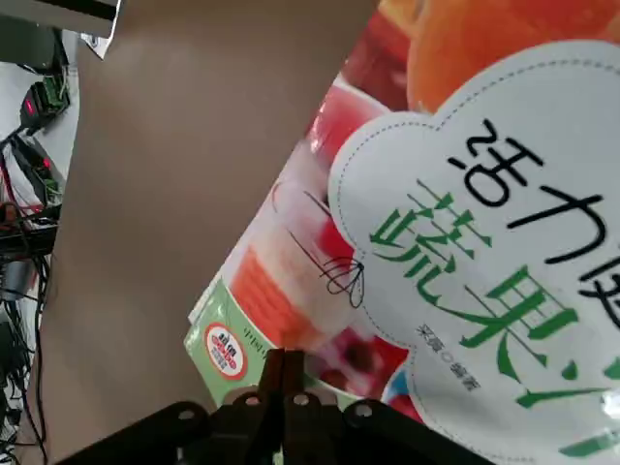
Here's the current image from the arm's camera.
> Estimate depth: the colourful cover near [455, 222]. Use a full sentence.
The colourful cover near [455, 222] appears at a camera distance of 4.3 inches.
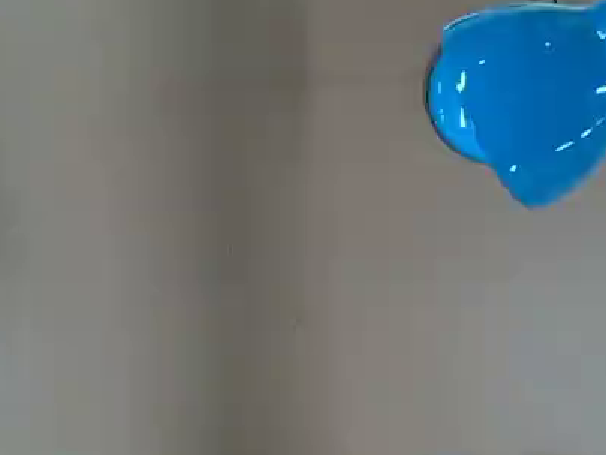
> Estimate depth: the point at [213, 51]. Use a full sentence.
The point at [213, 51] appears at a camera distance of 23.1 inches.
